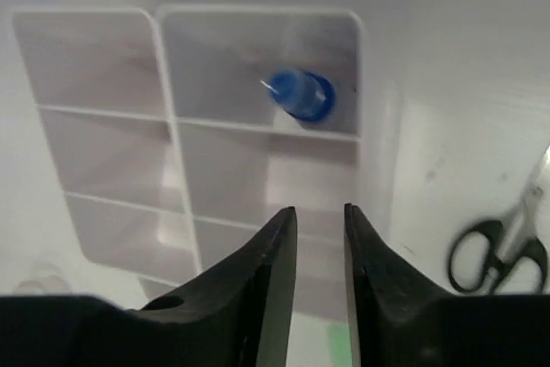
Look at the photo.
Do I correct left or right to get aligned with the black-handled scissors?
Right!
What's the lateral misalignment of the green eraser relative to the jaws, in cm?
0.8 cm right, more or less.
How far ahead along the tool axis is the black-handled scissors from the TCP, in cm?
It's 6.0 cm.
how far forward must the claw go to be level with the green eraser
Give it in cm.
Something like 1.2 cm.
